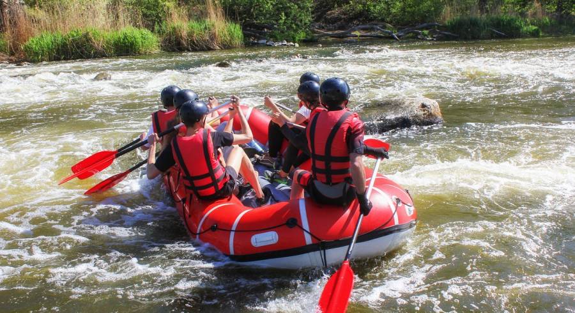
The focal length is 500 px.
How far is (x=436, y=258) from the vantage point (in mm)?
3729

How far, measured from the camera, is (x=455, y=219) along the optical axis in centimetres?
435

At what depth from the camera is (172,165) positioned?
4.01m

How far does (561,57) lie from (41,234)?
1186cm

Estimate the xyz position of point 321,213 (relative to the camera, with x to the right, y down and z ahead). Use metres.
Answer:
(0.24, 0.40, 3.54)

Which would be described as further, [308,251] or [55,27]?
[55,27]

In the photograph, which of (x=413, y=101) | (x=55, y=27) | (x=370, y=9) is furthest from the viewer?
(x=370, y=9)

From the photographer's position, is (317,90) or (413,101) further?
(413,101)

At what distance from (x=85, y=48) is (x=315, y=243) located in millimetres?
13383

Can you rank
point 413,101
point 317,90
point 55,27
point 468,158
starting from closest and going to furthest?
point 317,90
point 468,158
point 413,101
point 55,27

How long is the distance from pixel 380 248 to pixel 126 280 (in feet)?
6.04

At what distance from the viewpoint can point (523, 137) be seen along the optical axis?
6531 mm

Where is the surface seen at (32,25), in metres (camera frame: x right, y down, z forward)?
(-7.26, -3.73, 14.30)

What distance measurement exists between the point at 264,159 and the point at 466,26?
14.9 metres

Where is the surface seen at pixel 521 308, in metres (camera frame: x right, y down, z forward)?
(1.44, 0.94, 3.09)

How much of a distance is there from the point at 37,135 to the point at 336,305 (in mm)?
6103

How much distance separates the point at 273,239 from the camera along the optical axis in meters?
3.53

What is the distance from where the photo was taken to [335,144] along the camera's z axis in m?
3.36

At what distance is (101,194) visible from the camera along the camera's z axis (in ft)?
17.8

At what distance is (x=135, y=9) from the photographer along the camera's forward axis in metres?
16.9

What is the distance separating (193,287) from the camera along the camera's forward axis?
3.48m

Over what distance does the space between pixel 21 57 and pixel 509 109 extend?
12862mm
